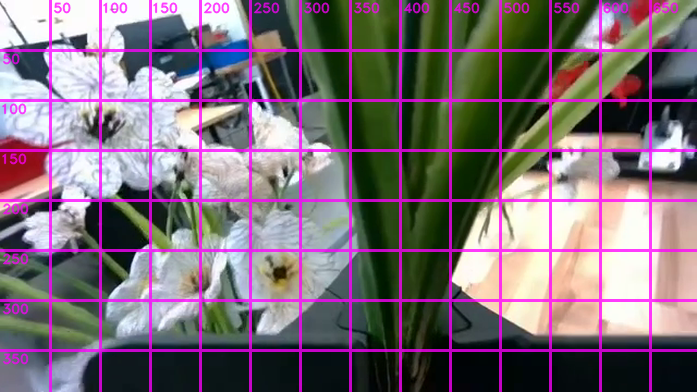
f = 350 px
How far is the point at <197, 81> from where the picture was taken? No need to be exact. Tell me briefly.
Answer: The point at <197, 81> sits about 287 cm away.
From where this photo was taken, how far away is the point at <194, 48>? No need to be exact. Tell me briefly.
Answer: Roughly 293 cm from the viewpoint.
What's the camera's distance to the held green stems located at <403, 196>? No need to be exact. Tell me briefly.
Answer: 6 cm or so.
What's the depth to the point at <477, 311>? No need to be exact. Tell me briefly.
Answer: 7 cm or so.
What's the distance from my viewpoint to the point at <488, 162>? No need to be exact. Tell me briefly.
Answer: The camera is 6 cm from the point at <488, 162>.
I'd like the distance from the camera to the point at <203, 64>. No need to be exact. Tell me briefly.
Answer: 299 cm.
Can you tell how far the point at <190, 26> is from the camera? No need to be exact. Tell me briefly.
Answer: The point at <190, 26> sits about 300 cm away.
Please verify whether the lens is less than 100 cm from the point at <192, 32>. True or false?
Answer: false
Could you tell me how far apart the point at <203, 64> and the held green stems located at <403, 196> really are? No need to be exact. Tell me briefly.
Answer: About 339 cm, straight-line.
